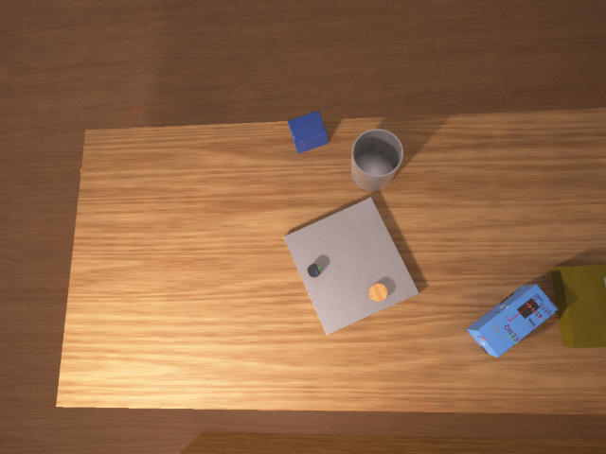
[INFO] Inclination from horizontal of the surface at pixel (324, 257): 0°
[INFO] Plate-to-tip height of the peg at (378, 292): 1.2 cm
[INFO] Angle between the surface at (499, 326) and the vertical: 90°
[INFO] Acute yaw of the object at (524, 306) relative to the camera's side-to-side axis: 37°
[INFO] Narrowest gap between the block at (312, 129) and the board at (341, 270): 12.6 cm
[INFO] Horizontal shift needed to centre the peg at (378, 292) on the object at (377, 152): 21.5 cm
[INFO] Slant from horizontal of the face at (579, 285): 0°
